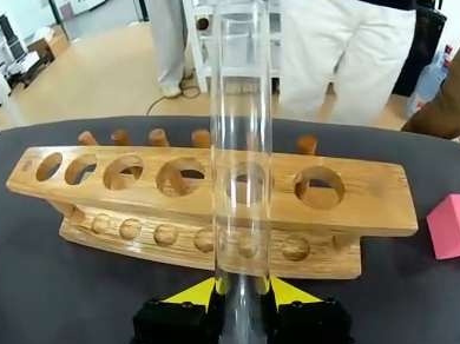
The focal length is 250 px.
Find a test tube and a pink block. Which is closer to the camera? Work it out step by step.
Test tube: at (240, 83), depth: about 8.3 cm
Pink block: at (449, 222), depth: about 15.0 cm
Compare the depths: 8.3 < 15.0
Closer to the camera: test tube
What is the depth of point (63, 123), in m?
0.260
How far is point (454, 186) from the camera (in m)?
0.196
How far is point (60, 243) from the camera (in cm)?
17.4
